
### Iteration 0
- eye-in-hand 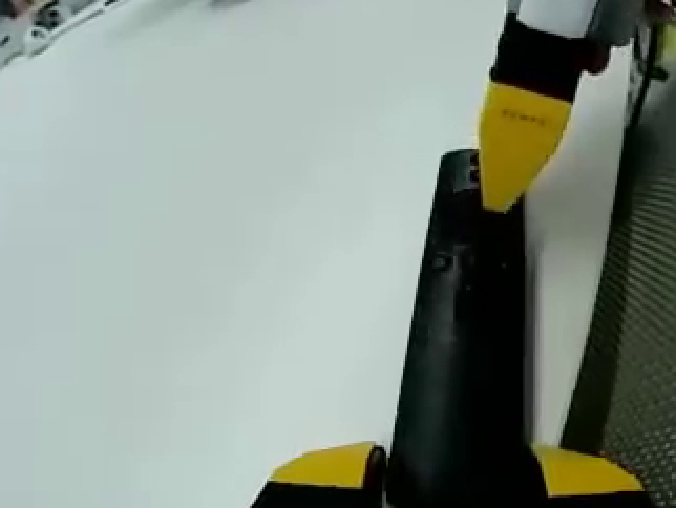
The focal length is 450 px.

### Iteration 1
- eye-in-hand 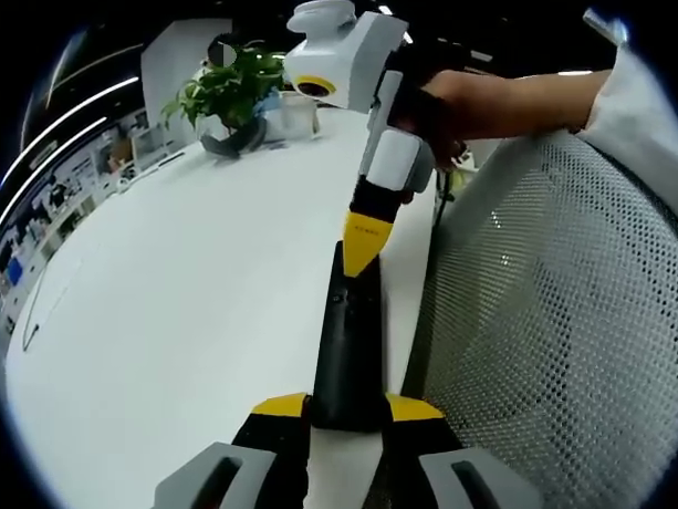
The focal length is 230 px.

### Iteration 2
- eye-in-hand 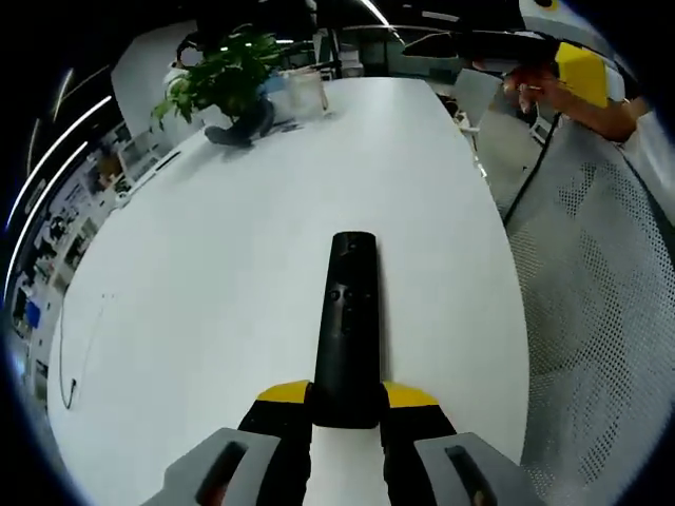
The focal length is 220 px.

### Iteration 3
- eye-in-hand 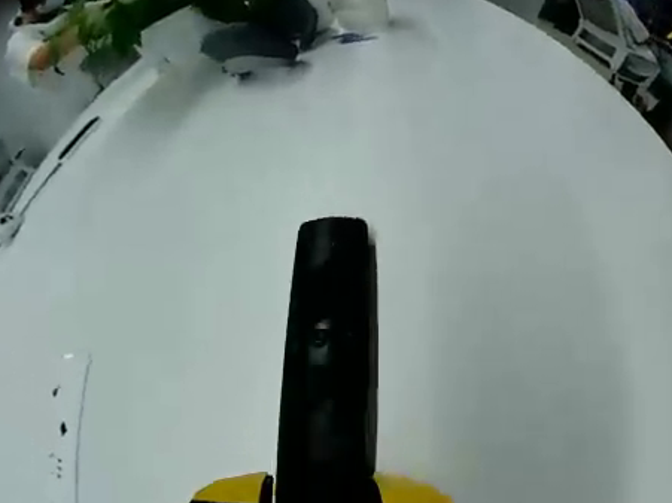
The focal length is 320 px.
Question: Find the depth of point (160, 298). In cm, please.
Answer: Roughly 17.7 centimetres from the viewpoint.

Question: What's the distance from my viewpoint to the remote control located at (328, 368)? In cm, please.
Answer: Maybe 12.4 centimetres.

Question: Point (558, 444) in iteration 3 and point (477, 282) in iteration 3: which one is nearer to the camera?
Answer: Point (558, 444) in iteration 3 is the nearer one.

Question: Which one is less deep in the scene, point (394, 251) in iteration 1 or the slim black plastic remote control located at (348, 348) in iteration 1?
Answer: Going with the slim black plastic remote control located at (348, 348) in iteration 1.

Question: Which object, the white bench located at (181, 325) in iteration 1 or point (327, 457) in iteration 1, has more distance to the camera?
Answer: Probably the white bench located at (181, 325) in iteration 1.

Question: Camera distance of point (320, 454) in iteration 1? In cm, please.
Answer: About 8.9 centimetres.

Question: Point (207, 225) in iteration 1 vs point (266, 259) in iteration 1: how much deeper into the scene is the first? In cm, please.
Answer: My estimate is 5.8 centimetres.

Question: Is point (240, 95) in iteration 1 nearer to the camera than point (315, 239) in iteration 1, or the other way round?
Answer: It's point (315, 239) in iteration 1.

